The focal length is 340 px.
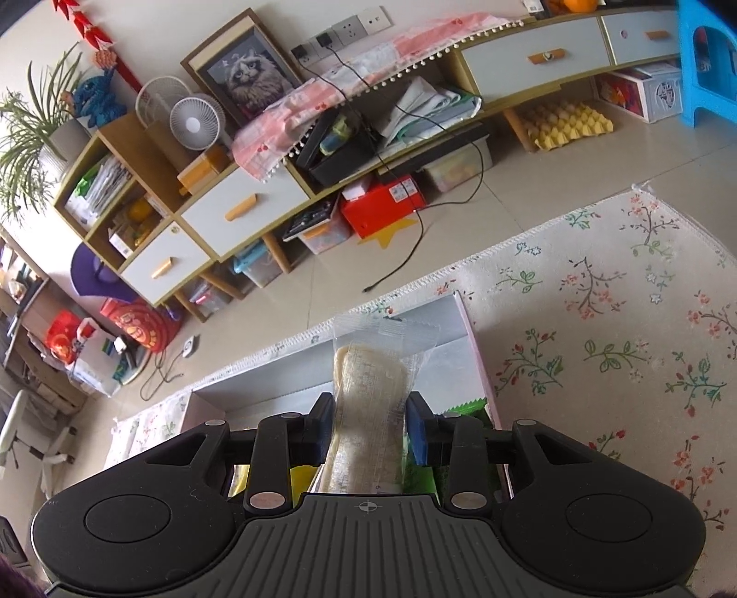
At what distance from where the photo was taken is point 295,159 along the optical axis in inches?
33.18

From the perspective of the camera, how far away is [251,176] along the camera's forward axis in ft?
2.80

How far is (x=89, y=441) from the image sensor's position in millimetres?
1344

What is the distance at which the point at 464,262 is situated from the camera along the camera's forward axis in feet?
0.93

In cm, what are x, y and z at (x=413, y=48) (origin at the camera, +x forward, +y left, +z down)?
(66.7, -11.2, -68.2)

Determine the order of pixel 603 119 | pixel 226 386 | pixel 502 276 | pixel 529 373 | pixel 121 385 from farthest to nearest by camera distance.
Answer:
1. pixel 121 385
2. pixel 603 119
3. pixel 226 386
4. pixel 502 276
5. pixel 529 373

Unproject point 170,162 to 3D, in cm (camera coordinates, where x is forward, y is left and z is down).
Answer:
(91.9, 66.3, -51.7)

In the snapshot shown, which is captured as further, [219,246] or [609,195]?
[219,246]

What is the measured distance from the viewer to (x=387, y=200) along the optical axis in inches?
37.17

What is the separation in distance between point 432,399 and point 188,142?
1.07 meters

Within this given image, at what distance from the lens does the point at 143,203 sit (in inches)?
39.74

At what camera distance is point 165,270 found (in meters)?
1.03

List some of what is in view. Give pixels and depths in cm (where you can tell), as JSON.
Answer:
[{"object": "green packet", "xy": [461, 407]}, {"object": "black cable", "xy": [407, 259]}, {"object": "floral cloth", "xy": [599, 322], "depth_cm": 18.8}, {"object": "clear-wrapped pale pastry", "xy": [369, 382]}, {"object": "box", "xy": [277, 382], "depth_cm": 27.3}]

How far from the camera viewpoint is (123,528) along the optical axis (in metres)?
0.04

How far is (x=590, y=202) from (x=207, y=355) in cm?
124.1

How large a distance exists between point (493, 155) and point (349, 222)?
496 mm

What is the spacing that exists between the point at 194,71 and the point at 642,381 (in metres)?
1.28

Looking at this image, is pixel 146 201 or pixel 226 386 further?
pixel 146 201
